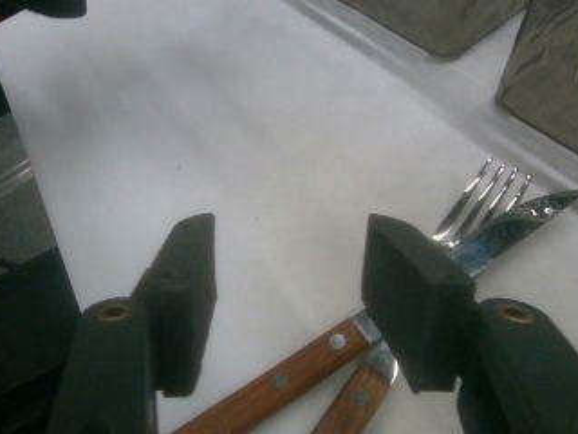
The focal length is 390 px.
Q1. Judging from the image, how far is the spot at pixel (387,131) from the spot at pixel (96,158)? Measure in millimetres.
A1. Approximately 177 mm.

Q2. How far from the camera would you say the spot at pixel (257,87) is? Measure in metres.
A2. 0.247 m.

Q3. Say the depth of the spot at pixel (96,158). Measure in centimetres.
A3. Its depth is about 24.0 cm.

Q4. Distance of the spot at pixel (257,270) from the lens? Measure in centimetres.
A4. About 18.8 cm from the camera.

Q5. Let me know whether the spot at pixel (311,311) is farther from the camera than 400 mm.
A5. no

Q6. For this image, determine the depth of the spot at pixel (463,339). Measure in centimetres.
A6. I'd estimate 7.3 cm.

